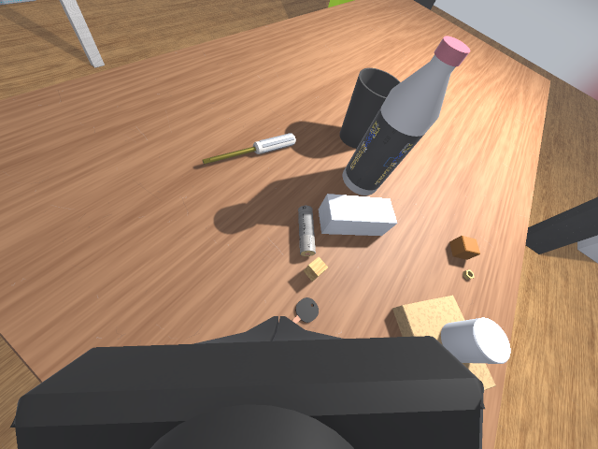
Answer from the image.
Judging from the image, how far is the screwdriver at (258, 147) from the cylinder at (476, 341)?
37.1cm
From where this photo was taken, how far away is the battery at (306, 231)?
31.6cm
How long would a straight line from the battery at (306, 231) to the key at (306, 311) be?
10.0cm
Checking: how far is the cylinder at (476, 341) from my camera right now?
24.2cm
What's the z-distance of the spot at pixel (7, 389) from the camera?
60.9cm
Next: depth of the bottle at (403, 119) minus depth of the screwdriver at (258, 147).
-9.4cm
